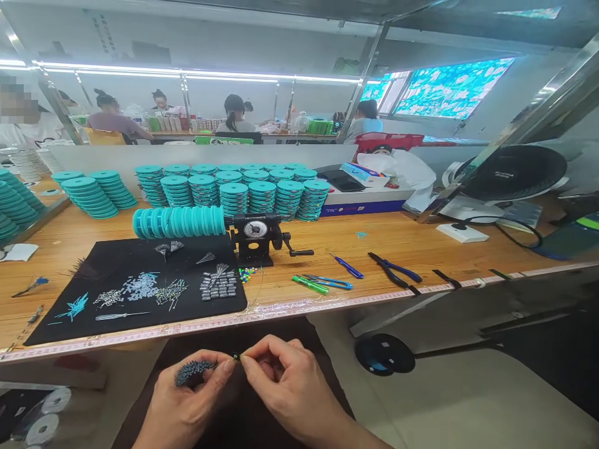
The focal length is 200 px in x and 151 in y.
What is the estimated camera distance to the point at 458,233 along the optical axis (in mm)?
767

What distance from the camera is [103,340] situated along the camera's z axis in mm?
256

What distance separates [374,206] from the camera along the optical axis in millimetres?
805

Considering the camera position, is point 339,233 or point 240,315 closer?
point 240,315

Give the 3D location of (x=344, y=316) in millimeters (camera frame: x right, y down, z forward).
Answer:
(215, 632, 1121)

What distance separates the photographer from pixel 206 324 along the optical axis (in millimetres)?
323

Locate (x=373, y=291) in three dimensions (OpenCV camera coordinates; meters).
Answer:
(0.153, 0.194, 0.487)

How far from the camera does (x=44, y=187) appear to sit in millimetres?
581

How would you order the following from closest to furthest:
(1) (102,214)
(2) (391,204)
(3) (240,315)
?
(3) (240,315) → (1) (102,214) → (2) (391,204)

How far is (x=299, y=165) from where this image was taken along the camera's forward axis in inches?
29.38

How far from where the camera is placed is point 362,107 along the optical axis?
2414 millimetres

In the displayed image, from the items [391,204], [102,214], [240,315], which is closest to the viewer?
[240,315]

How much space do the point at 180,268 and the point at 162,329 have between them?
0.16 metres

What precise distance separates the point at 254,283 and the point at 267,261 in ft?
0.24

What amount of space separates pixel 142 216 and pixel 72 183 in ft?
1.27

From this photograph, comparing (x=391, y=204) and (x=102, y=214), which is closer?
(x=102, y=214)

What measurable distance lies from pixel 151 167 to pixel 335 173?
996 mm

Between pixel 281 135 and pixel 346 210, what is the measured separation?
7.260ft

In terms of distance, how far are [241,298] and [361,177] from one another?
621 millimetres

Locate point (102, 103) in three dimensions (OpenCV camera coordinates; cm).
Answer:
(-160.4, -134.0, 123.7)

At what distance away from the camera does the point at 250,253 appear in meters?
0.47

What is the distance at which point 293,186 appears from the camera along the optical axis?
0.59m
